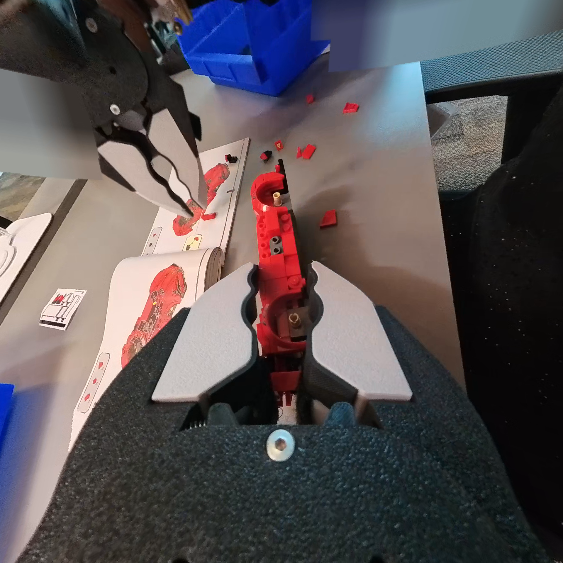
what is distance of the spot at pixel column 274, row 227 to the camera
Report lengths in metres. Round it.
The depth is 0.14 m.
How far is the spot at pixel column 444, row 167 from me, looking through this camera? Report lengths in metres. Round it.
Estimated at 0.99 m.
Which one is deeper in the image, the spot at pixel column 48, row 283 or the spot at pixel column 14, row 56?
I think the spot at pixel column 48, row 283.
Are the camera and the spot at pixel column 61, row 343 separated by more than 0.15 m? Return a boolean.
true
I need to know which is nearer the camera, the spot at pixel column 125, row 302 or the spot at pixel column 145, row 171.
It looks like the spot at pixel column 145, row 171 is nearer.
